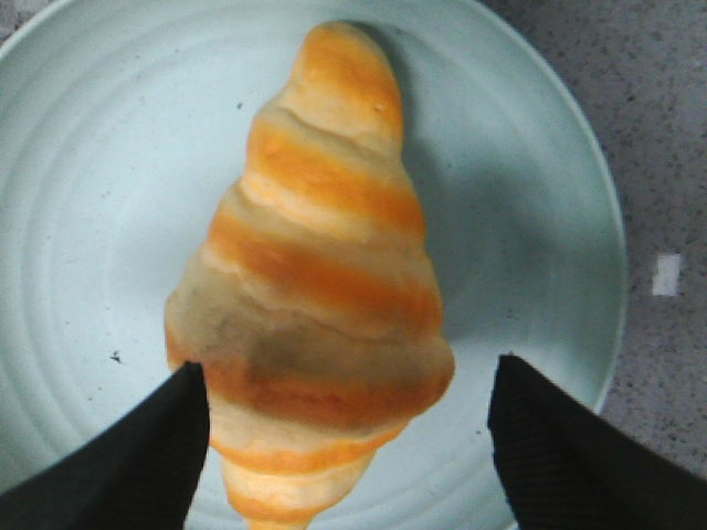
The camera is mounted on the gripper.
<question>So how far is the round pale-green plate at x=90, y=166 from the spot at x=476, y=409 (cm)?</question>
<answer>About 14.3 cm.</answer>
<question>So how far is the spot at x=104, y=422 from the spot at x=400, y=218 (cm)?</question>
<answer>About 11.3 cm.</answer>
<question>So how far is the spot at x=387, y=483 from the spot at x=309, y=416 (cm)?</question>
<answer>About 6.7 cm.</answer>
